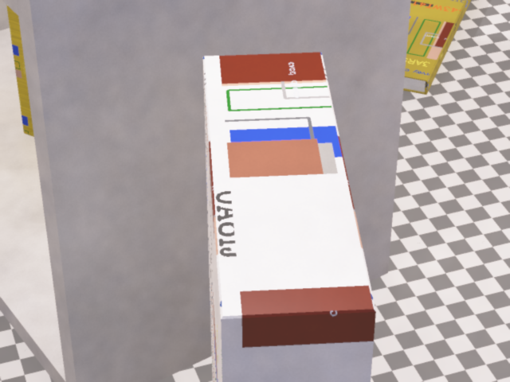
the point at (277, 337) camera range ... 49.4 centimetres
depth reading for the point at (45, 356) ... 83.7 centimetres
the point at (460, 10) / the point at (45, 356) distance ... 56.4 centimetres
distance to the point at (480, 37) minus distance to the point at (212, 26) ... 48.1 centimetres
